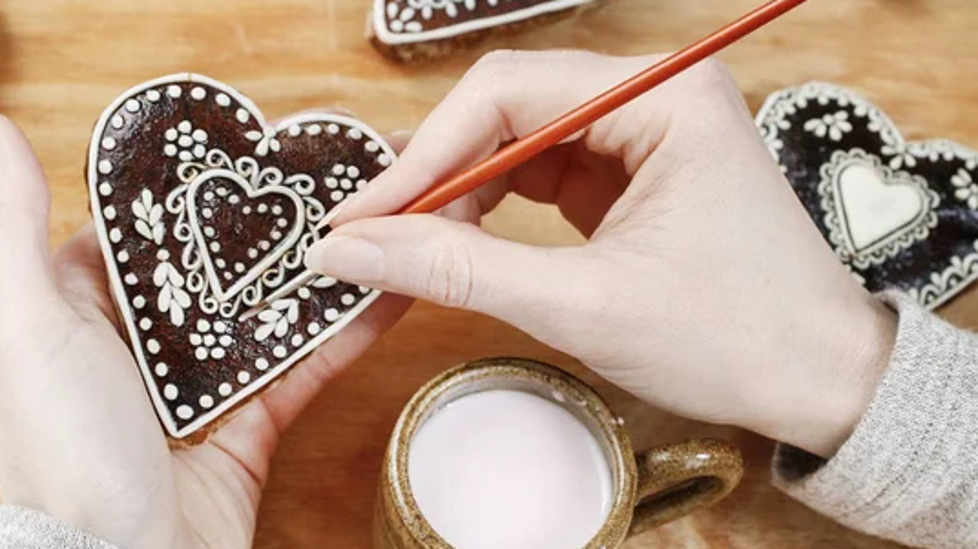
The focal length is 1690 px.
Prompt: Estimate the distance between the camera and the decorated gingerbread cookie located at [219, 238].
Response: approximately 52.2 cm

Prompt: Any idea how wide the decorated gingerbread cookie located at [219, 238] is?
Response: approximately 8.7 cm

